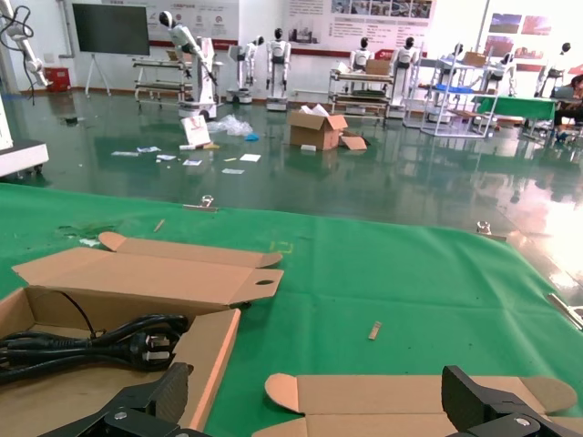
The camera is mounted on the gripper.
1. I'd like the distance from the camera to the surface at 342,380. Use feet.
1.2
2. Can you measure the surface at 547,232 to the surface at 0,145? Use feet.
13.3
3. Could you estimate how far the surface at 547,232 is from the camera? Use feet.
8.8
